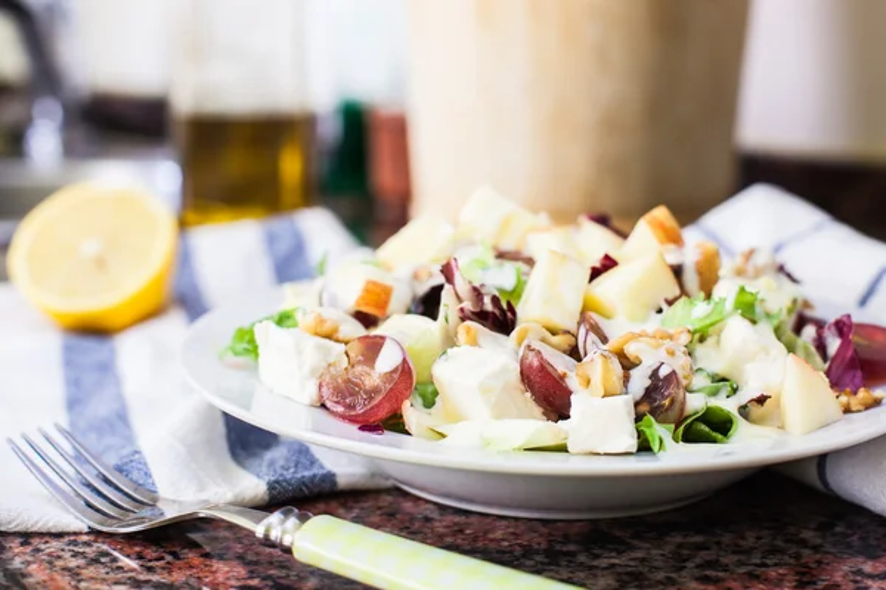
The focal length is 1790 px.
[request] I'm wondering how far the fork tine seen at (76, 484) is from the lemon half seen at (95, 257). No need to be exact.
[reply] about 9 inches
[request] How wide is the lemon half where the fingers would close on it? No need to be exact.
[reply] about 2 inches
